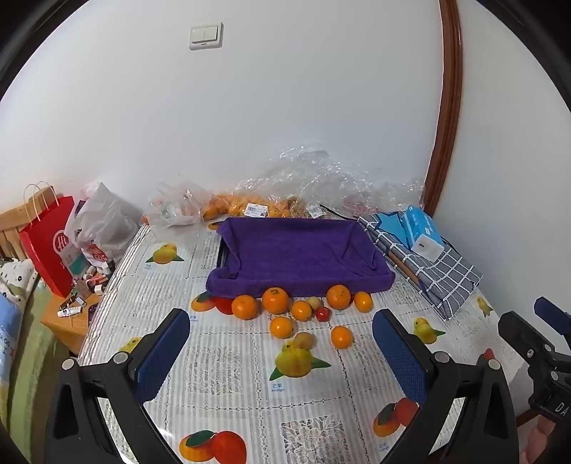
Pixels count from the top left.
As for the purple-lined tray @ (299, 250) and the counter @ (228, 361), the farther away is the purple-lined tray.
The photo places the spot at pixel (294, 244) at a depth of 49 centimetres.
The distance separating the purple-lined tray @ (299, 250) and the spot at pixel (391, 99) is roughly 56 centimetres.
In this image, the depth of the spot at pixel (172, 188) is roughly 40 centimetres.
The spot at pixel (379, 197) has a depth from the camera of 65 centimetres.
